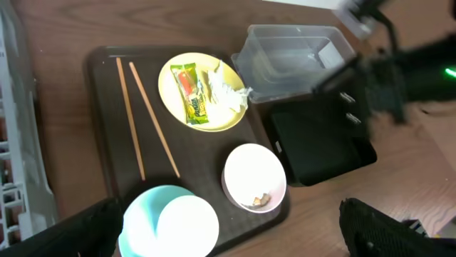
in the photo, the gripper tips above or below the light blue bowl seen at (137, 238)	above
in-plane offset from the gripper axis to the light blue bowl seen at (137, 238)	13.1 centimeters to the left / 21.0 centimeters down
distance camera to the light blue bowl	32.6 centimeters
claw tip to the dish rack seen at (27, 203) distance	23.6 centimeters
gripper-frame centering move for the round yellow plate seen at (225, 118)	0.9 centimeters to the left / 11.7 centimeters down
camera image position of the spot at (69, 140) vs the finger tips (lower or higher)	higher
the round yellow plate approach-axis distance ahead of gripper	36.5 centimeters
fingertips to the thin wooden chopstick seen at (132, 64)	42.5 centimeters
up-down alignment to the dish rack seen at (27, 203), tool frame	9.0 centimeters down
